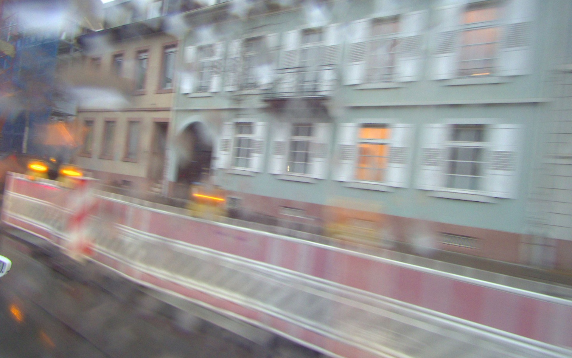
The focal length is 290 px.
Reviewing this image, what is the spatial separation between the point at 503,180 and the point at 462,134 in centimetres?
178

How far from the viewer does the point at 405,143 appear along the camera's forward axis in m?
9.39

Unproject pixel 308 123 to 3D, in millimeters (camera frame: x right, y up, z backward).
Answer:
(794, 2291, -11126)

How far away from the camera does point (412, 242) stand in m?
9.19

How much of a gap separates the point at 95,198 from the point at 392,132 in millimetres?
8396

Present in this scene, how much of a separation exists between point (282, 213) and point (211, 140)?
5.01 m

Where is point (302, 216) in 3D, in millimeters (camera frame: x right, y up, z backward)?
(577, -1073, -11052)

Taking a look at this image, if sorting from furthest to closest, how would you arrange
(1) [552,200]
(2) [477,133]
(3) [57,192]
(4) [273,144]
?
(4) [273,144]
(2) [477,133]
(1) [552,200]
(3) [57,192]

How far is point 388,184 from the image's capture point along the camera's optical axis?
9.58 metres

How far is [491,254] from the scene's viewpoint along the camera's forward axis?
27.0ft

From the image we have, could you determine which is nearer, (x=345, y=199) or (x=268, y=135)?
(x=345, y=199)

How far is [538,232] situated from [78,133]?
2310cm

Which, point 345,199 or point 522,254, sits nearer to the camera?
point 522,254

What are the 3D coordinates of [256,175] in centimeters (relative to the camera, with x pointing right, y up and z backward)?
(-126, 44, -1208)

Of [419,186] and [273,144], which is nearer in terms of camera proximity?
[419,186]

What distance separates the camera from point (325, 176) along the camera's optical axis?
1066 cm

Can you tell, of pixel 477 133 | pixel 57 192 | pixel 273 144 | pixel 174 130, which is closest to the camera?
pixel 57 192

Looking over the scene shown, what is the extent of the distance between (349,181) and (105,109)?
50.4 feet

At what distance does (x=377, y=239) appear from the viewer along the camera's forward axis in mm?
9370

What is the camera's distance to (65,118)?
58.1 ft

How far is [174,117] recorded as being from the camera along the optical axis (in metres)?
14.5

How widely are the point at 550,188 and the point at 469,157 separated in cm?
204

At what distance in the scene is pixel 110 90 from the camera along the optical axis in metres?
17.4
